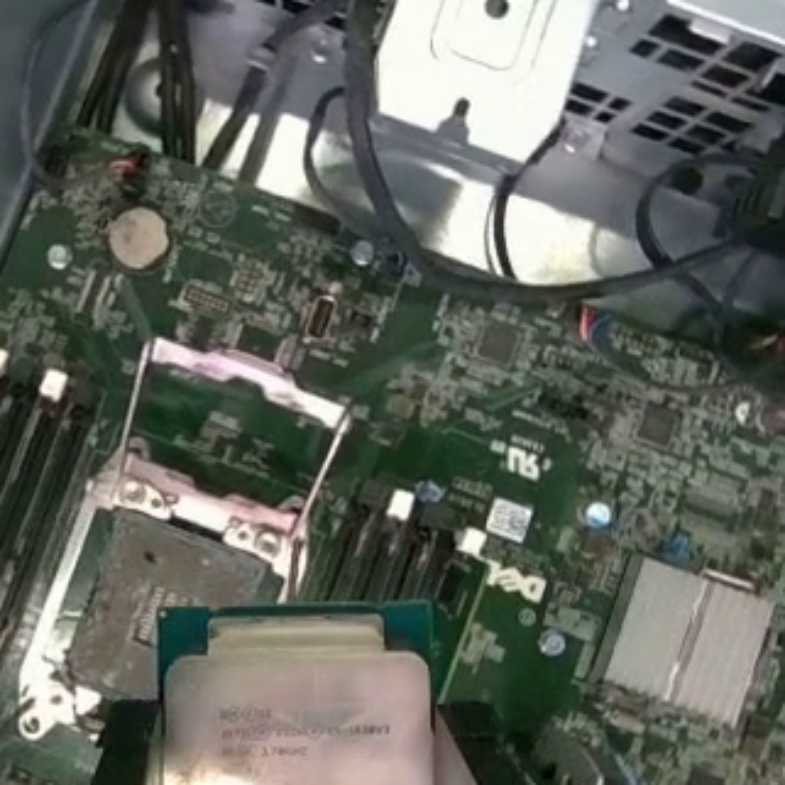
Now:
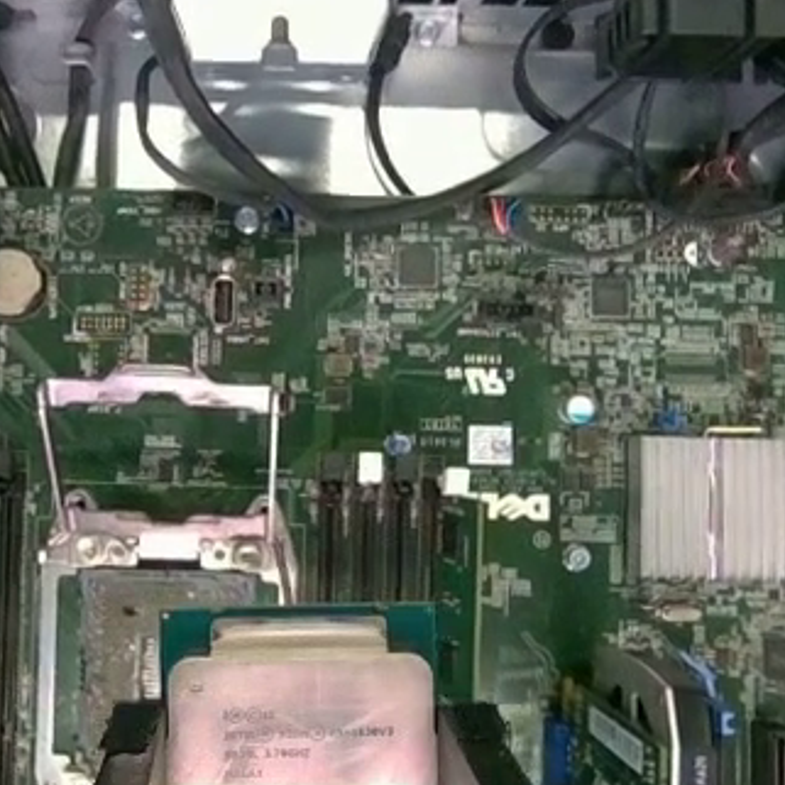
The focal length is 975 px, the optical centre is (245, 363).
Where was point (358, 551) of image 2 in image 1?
[363, 573]
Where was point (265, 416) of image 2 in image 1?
[327, 431]
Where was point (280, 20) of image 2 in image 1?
[463, 102]
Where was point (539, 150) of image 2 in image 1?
[639, 278]
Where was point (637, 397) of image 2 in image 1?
[651, 521]
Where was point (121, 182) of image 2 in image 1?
[261, 182]
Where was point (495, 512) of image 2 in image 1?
[494, 579]
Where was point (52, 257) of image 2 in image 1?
[181, 229]
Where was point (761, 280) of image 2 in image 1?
out of view
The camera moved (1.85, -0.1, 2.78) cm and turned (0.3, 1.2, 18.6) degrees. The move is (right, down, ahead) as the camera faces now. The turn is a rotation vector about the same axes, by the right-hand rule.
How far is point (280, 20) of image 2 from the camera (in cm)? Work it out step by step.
Match in image 1: (463, 102)
Lens distortion: small
Without the rotation = (463, 102) rotated by (-0.3, -1.2, -18.6) degrees = (349, 56)
Disparity in x = 349 - 280 = 69 px
Pixels from centre = 349 - 245 = 104 px
Depth = (focal length * move right - pixels from centre * move ahead) / disparity = (975 * 1.85 - 104 * 2.78) / 69 = (1803.75 - 289.12) / 69 = 1514.63 / 69 = 22.0 cm
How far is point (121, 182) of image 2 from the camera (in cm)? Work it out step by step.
Match in image 1: (261, 182)
Lens distortion: small
Without the rotation = (261, 182) rotated by (-0.3, -1.2, -18.6) degrees = (183, 195)
Disparity in x = 183 - 121 = 62 px
Pixels from centre = 183 - 245 = -62 px
Depth = (focal length * move right - pixels from centre * move ahead) / disparity = (975 * 1.85 - (-62) * 2.78) / 62 = (1803.75 - (-172.36)) / 62 = 1976.11 / 62 = 31.9 cm
